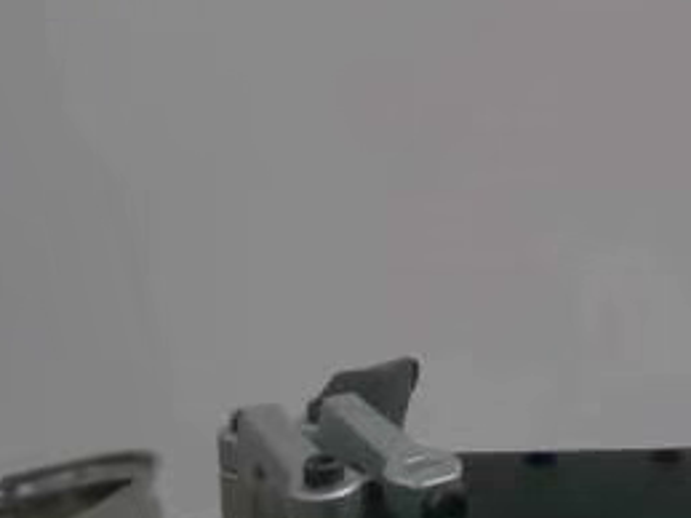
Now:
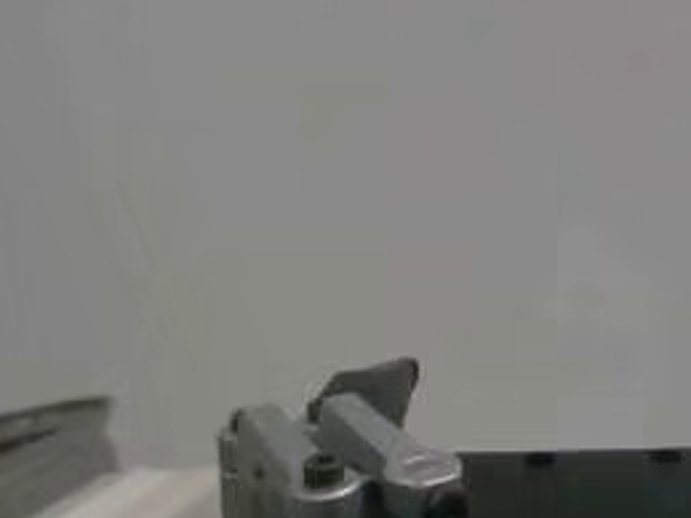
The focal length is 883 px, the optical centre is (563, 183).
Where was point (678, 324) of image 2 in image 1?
out of view
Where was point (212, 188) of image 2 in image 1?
[245, 226]
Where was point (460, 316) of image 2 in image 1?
[495, 349]
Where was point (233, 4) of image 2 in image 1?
[262, 42]
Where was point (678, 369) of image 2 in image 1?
out of view
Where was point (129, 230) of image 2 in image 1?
[164, 271]
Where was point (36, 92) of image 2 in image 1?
[69, 134]
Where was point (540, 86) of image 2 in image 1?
[571, 116]
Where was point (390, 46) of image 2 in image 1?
[420, 80]
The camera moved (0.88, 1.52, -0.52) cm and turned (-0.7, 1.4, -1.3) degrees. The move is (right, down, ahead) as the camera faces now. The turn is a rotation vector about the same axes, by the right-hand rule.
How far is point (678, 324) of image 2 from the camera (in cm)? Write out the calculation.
Match in image 1: out of view, so can't triangulate
Estimated depth ≈ 66.6 cm
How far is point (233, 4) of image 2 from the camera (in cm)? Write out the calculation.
Match in image 1: (262, 42)
Lens distortion: small
Corrected for the turn = (262, 42) rotated by (0.7, -1.4, 1.3) degrees = (241, 23)
Shift in y = 23 − 4 = 19 px
Pixels from centre = 23 − 183 = -160 px
Depth = (focal length × move down − pixels from centre × move ahead) / shift = (883 × 1.52 − (-160) × (-0.52)) / 19 = (1342.16 − 83.2) / 19 = 1258.96 / 19 = 66.3 cm
